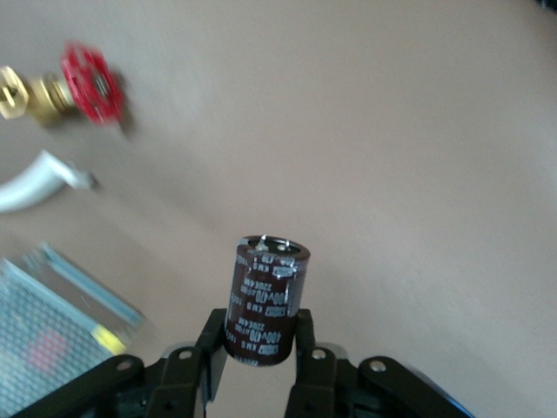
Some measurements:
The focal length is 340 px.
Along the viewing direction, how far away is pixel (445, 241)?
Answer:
The camera sees pixel (445, 241) at a depth of 29.8 cm.
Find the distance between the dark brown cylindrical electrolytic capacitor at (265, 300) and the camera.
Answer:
The dark brown cylindrical electrolytic capacitor at (265, 300) lies at roughly 12.5 cm from the camera.
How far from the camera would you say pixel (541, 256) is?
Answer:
Measured from the camera, pixel (541, 256) is 30.7 cm away.
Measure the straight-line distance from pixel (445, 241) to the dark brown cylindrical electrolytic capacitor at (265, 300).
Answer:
The dark brown cylindrical electrolytic capacitor at (265, 300) lies at a distance from pixel (445, 241) of about 23.0 cm.
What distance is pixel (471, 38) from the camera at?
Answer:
The camera sees pixel (471, 38) at a depth of 27.6 cm.
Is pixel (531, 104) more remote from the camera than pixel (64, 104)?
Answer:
yes
